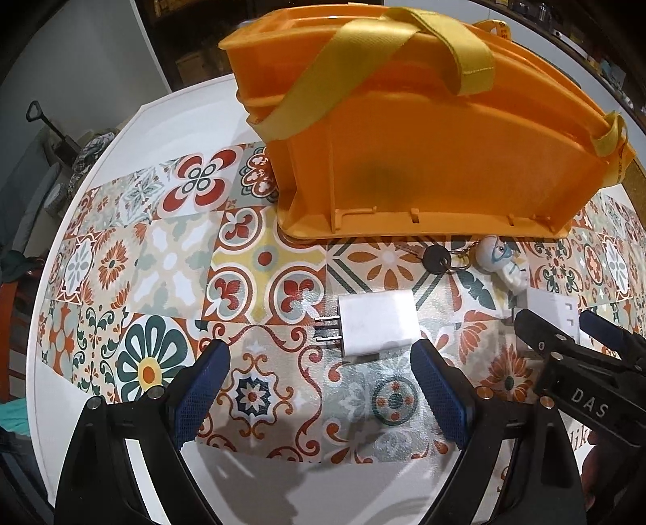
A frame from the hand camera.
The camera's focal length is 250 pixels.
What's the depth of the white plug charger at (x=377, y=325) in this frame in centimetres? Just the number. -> 14
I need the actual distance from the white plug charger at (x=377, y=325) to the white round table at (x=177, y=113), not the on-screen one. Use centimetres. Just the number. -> 47
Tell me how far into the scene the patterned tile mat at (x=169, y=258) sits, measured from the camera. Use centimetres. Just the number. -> 19
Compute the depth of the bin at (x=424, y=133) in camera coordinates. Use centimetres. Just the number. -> 10
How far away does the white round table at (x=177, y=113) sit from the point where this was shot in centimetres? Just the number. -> 32
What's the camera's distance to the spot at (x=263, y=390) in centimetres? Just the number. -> 15
